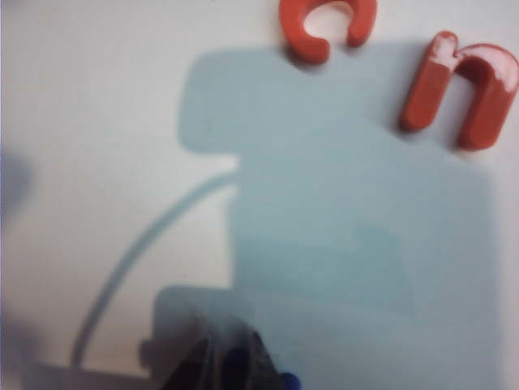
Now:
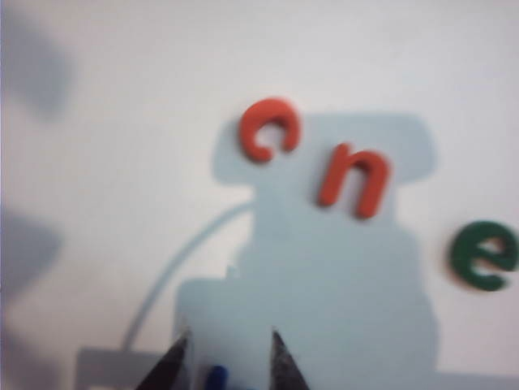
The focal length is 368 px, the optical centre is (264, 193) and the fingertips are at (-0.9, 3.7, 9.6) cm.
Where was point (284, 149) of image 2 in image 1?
[348, 42]
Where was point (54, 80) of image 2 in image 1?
out of view
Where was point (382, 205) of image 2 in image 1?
[502, 131]
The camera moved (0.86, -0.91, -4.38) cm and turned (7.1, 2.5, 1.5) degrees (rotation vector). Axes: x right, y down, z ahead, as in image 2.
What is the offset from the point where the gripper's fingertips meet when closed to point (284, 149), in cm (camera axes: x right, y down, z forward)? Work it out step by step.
Match in image 1: (348, 42)
Lens distortion: small
With the camera's turn undone = (348, 42) rotated by (-7.1, -2.5, -1.5) degrees = (325, 92)
Disparity in y = 92 − 149 = -57 px
Pixels from centre = 92 − 193 = -101 px
Depth = (focal length × move down − pixels from centre × move ahead) / disparity = (368 × (-0.91) − (-101) × (-4.38)) / (-57) = (-334.88 − 442.38) / (-57) = -777.26 / (-57) = 13.6 cm
Right of the camera = (x − centre x) × depth / focal length = (284 − 264) × 13.6 / 368 = 0.7 cm
Down from the camera = (y − centre y) × depth / focal length = (149 − 193) × 13.6 / 368 = -1.6 cm
Offset = (right, down, depth) − fingertips = (0.7, -1.6, 13.6) − (-0.9, 3.7, 9.6) = (1.6, -5.3, 4.0) cm
Between the fingers? no
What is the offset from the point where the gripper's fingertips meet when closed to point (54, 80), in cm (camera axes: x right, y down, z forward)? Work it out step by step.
Match in image 1: out of view, so can't triangulate
Estimated depth ≈ 15.6 cm
Right of the camera = (x − centre x) × depth / focal length = (54 − 264) × 15.6 / 368 = -8.9 cm
Down from the camera = (y − centre y) × depth / focal length = (80 − 193) × 15.6 / 368 = -4.8 cm
Offset = (right, down, depth) − fingertips = (-8.9, -4.8, 15.6) − (-0.9, 3.7, 9.6) = (-8.0, -8.5, 6.0) cm
Between the fingers? no
